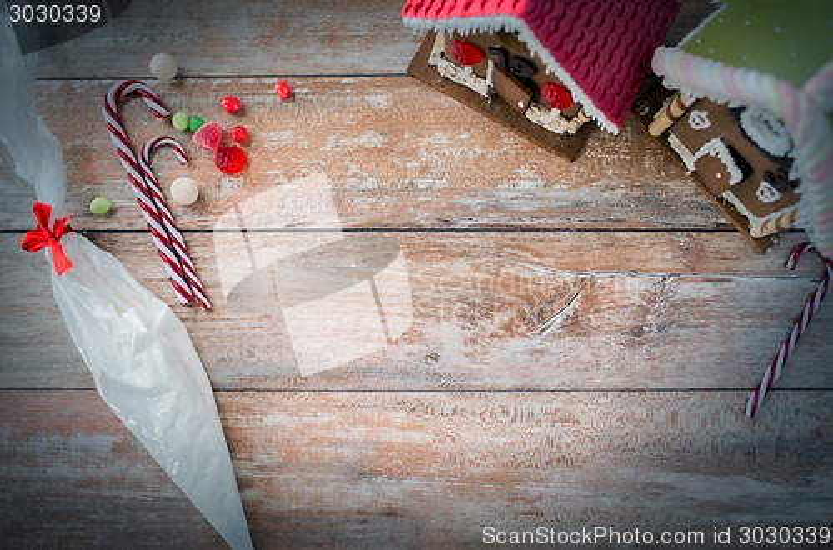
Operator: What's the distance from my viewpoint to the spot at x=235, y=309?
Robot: 72.6 cm
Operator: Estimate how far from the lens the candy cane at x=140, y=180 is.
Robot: 71.7 cm
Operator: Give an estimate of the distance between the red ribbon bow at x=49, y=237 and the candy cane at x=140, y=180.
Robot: 6.7 cm
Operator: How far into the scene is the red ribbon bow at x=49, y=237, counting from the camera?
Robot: 68.8 cm
